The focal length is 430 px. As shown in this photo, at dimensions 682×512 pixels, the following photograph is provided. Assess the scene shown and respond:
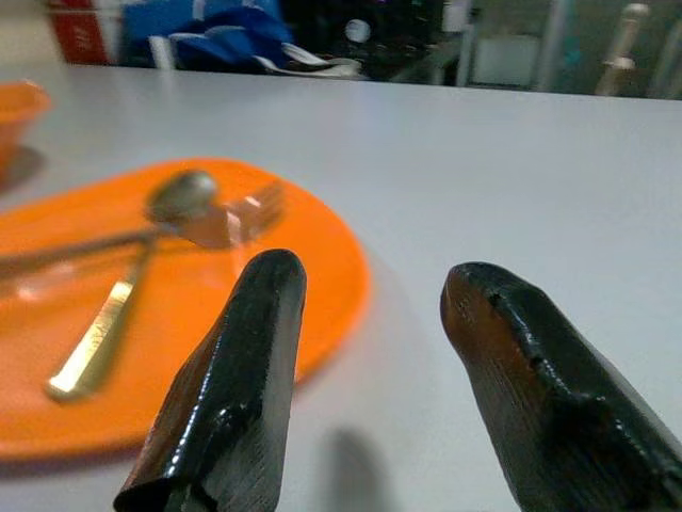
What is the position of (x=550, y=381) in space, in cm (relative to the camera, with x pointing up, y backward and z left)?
(-1.8, -6.1, -3.0)

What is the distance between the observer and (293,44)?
2.695ft

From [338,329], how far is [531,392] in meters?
0.114

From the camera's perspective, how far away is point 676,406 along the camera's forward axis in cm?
15.7

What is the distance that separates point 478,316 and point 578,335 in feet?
0.062

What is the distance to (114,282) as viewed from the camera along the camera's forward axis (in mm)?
212

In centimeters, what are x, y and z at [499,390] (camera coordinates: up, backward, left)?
(-2.4, -7.5, -2.8)

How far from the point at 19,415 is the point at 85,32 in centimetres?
101.7

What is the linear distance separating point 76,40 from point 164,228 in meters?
0.927

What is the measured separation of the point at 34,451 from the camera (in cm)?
13.0

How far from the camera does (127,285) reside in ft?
0.685

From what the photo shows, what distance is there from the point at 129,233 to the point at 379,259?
0.144m

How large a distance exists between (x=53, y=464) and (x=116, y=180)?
0.199 meters

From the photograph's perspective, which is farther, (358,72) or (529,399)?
(358,72)

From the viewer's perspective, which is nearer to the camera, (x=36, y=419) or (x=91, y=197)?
(x=36, y=419)

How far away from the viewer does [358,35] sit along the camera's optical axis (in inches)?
37.75

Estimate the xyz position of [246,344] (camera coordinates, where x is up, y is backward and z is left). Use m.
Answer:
(-0.014, -0.065, 0.014)

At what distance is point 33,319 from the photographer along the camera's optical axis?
0.189 metres

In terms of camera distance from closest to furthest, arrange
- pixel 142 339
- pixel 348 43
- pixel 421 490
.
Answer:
pixel 421 490 < pixel 142 339 < pixel 348 43

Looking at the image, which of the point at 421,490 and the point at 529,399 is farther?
the point at 421,490

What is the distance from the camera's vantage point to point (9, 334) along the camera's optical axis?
18.0 centimetres

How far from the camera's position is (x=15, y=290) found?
0.204 m

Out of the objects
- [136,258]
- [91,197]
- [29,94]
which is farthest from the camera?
[29,94]
